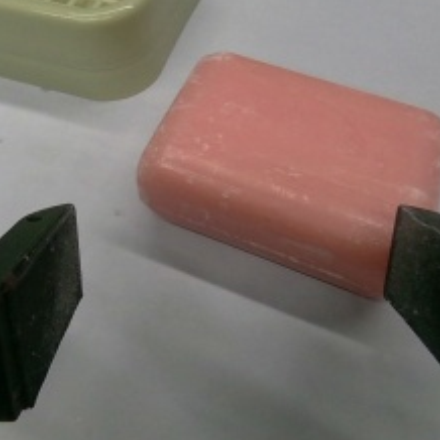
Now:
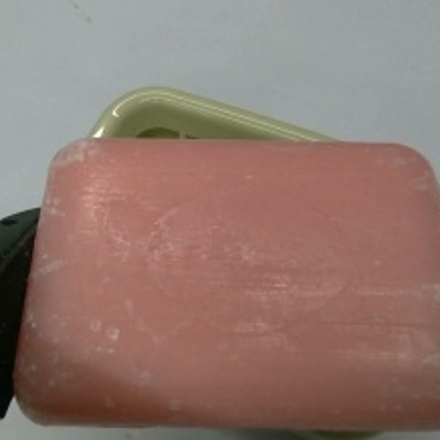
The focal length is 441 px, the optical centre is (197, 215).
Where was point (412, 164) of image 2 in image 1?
moved
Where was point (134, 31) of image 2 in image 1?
out of view
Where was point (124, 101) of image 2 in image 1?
out of view
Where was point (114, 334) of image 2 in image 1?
moved
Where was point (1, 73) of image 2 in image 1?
out of view
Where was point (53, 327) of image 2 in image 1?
moved
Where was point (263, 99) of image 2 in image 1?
out of view
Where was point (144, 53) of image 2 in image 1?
out of view
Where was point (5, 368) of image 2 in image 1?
on the gripper
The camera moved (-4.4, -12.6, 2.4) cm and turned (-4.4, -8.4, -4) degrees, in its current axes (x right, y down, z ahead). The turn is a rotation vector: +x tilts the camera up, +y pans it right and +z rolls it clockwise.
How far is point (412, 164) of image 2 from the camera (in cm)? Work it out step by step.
Same point in image 1: it moved, so can't triangulate
Estimated depth ≈ 8.0 cm
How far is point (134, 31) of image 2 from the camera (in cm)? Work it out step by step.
Same point in image 1: out of view, so can't triangulate
Estimated depth ≈ 22.2 cm
